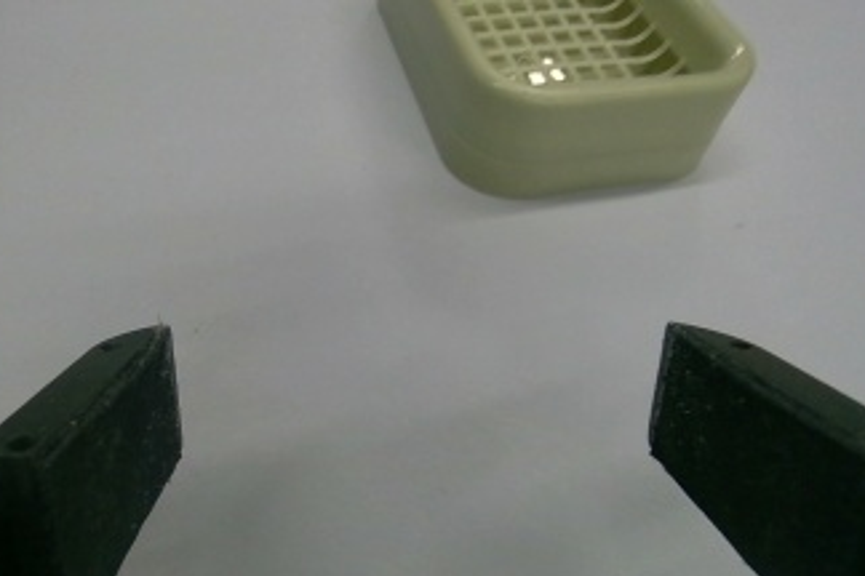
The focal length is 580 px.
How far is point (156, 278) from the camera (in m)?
0.147
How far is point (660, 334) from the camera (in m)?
0.146
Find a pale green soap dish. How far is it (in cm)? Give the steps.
Pixel: (578, 92)
Edges: (417, 98), (735, 98)
Apparent size = 735 − 417 = 318 px
Physical size ≈ 8.9 cm
Depth = focal length × physical size / apparent size = 580 × 8.9 / 318 = 16.2 cm
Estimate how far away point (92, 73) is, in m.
0.192
